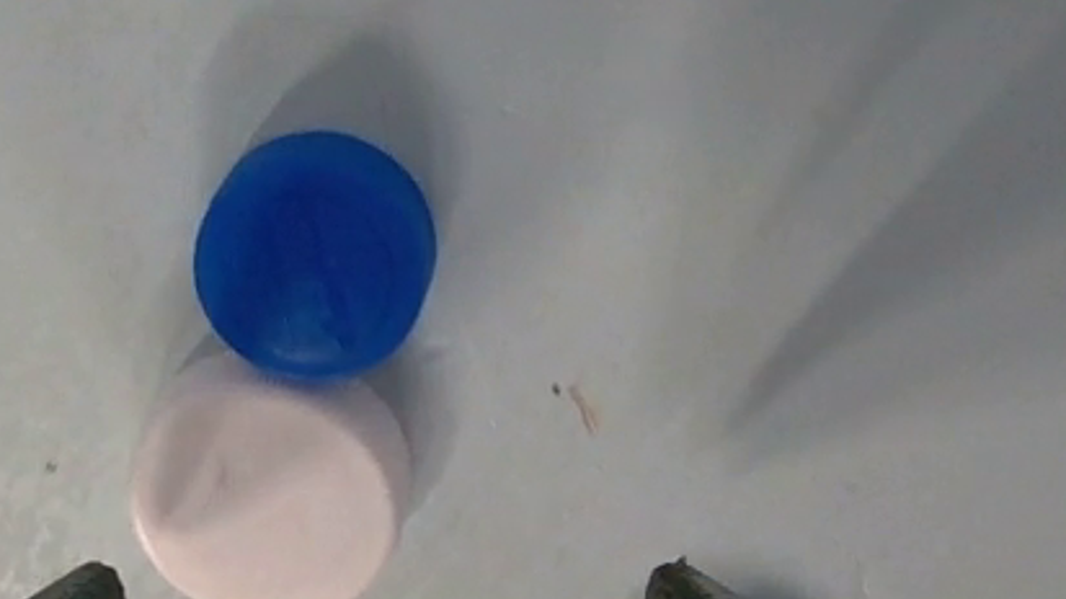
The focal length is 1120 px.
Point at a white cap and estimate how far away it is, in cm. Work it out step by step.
Pixel: (274, 458)
Edges: (136, 466), (399, 521)
Size in the image = sqrt((399 - 136)^2 + (521 - 466)^2) = 269 px
Physical size: about 3.7 cm
Distance = focal length * physical size / size in the image = 1120 * 3.7 / 269 = 15.4 cm
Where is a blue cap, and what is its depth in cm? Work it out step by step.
Pixel: (318, 233)
Edges: (260, 368), (371, 146)
Size in the image = sqrt((371 - 260)^2 + (368 - 146)^2) = 248 px
Physical size: about 3.1 cm
Distance = focal length * physical size / size in the image = 1120 * 3.1 / 248 = 14.0 cm
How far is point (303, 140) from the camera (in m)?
0.136
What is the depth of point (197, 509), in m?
0.157
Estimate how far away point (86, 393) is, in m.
0.161
